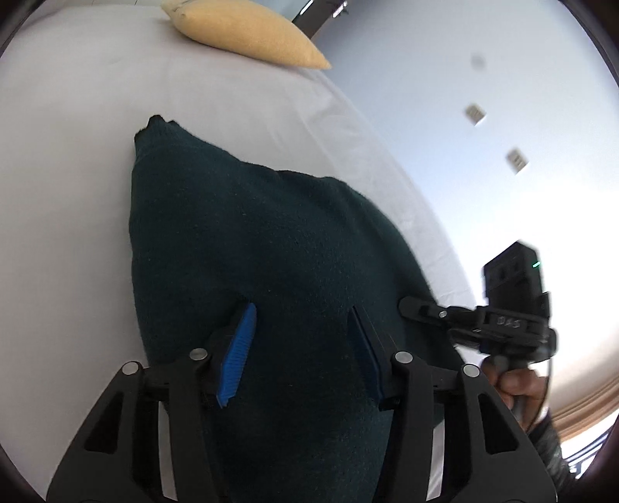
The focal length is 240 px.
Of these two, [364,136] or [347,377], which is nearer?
[347,377]

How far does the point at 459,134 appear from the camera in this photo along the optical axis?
3.617ft

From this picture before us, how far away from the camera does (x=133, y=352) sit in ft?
0.396

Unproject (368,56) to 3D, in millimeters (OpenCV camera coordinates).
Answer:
(511, -1549, 1382)

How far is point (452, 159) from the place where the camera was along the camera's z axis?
1169mm

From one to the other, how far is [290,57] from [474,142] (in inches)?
46.97

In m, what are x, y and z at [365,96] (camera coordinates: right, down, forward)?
(0.464, -1.158, 1.480)

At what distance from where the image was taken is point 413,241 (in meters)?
0.394

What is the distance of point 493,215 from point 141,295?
1.521 meters

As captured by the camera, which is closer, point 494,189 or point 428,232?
point 428,232

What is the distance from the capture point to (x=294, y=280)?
145 mm

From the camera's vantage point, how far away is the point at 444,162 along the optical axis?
1214 millimetres

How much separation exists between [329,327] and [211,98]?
361mm

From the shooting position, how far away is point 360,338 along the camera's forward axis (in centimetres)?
10.0

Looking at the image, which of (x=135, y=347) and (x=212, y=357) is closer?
(x=212, y=357)

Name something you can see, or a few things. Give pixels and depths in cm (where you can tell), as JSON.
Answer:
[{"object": "plain dark green garment", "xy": [252, 240], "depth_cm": 14.7}, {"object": "dark green sweater", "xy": [270, 247], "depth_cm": 15.0}, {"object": "mustard-yellow pillow", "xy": [247, 30]}]

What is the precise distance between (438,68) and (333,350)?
181.4 cm

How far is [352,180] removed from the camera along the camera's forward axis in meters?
0.383
